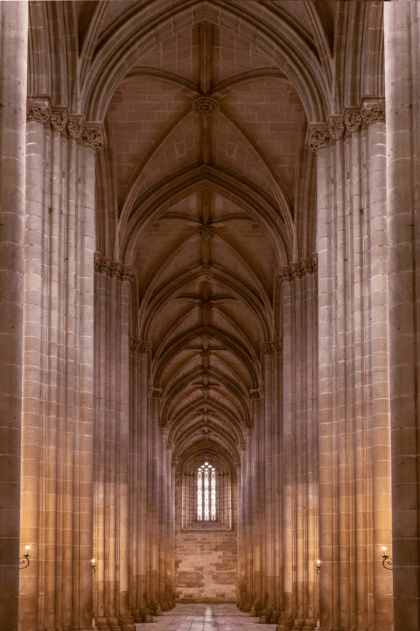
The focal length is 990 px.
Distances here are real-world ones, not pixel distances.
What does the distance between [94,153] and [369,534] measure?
11.2m

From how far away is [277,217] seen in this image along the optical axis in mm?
35688

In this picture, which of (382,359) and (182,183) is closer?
(382,359)

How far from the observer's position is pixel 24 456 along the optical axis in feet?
67.5

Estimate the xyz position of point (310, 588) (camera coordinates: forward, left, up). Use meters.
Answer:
(30.69, -3.11, -8.46)

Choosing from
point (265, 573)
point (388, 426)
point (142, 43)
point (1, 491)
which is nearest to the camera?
point (1, 491)

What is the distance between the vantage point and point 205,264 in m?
43.0

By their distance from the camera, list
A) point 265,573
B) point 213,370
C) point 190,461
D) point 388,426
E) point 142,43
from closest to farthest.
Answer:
point 388,426 → point 142,43 → point 265,573 → point 213,370 → point 190,461

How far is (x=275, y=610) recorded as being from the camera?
39594 mm

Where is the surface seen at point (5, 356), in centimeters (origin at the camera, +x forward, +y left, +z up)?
(1319, 272, -55)

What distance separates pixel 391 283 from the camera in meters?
14.4

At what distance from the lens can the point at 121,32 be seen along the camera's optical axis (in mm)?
25797

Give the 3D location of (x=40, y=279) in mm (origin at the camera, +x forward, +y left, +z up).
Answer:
(21312, 3647, 774)

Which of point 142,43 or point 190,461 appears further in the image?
point 190,461

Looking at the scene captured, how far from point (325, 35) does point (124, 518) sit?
1636 cm

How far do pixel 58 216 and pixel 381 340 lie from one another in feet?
25.4

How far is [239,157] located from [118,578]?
14.9 m

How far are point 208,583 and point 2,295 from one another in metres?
63.3

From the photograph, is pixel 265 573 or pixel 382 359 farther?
pixel 265 573

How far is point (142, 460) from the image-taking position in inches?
1700

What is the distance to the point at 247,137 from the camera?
33500mm

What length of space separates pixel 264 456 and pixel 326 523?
82.7 feet

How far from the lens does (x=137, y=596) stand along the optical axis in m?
39.4
